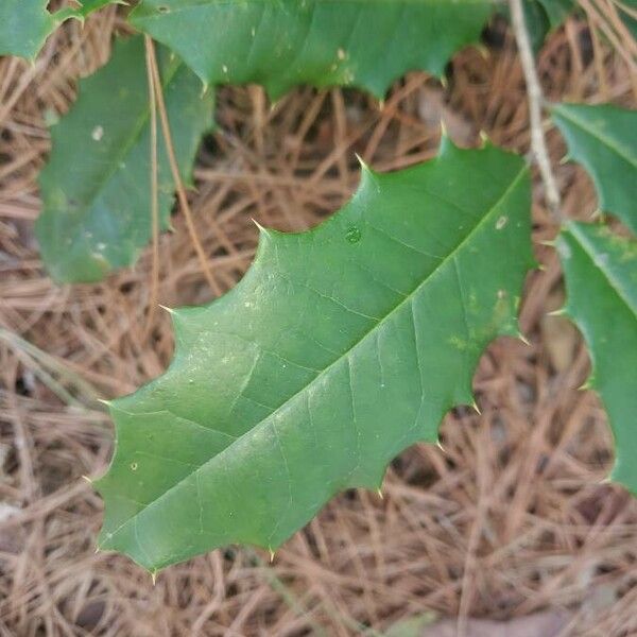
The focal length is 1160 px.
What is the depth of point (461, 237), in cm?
14.5
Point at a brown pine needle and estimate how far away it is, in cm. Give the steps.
Position in the image: (177, 174)
Edges: (148, 40), (218, 295)
Apparent span = sqrt((218 - 148)**2 + (295 - 40)**2) = 264 px
Physical span ~ 3.9 cm
Distance from the camera = focal length * physical span / apparent span = 1160 * 3.9 / 264 = 17.1 cm
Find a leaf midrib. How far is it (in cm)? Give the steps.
Position in the image: (342, 356)
Edges: (106, 540), (527, 171)
Apparent span = sqrt((527 - 106)**2 + (540 - 171)**2) = 560 px
Physical span ~ 7.1 cm
Distance from the camera = focal length * physical span / apparent span = 1160 * 7.1 / 560 = 14.7 cm
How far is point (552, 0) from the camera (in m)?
0.161
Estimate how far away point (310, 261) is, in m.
0.139
